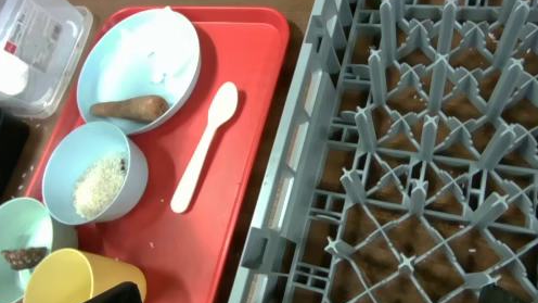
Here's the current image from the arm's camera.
**Question:** If you cut the photo in half but wanted to keep the bowl at (97, 139), which half would you throw away, left or right?
Options: left | right
**Answer:** right

**Question:** Which way does the large square grey plastic crate at (462, 176) travel if it's shoved outward, away from the photo's middle, right or left?
Options: left | right
**Answer:** right

